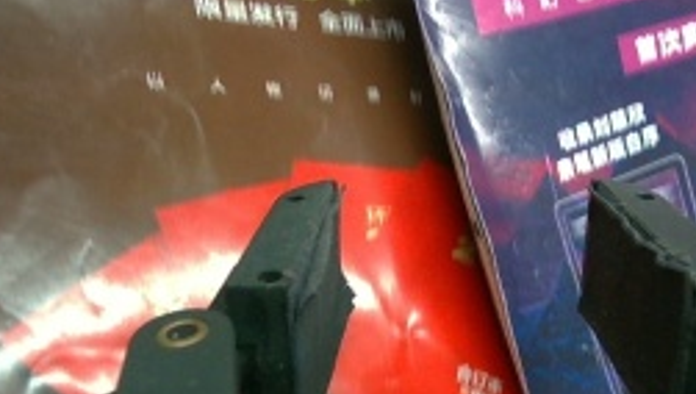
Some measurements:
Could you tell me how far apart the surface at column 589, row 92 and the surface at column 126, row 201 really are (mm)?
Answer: Just about 106 mm.
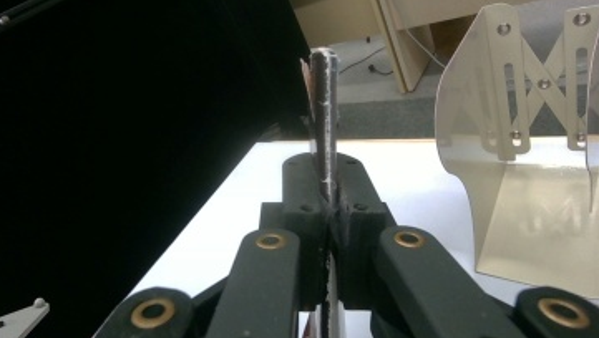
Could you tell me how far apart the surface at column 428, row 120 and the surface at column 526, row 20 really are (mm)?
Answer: Just about 870 mm.
